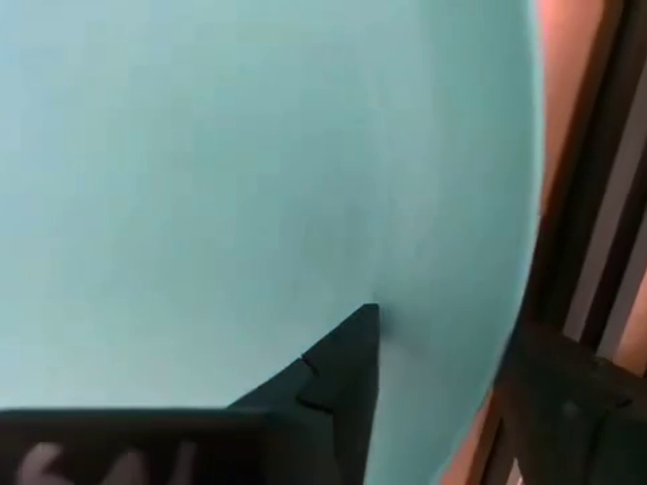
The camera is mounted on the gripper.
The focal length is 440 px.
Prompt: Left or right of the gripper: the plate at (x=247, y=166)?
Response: left

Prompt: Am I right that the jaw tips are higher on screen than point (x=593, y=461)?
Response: yes

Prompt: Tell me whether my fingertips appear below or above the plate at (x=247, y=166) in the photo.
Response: below

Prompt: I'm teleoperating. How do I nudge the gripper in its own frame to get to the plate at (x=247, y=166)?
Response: 43 mm left, 37 mm up, 5 mm forward

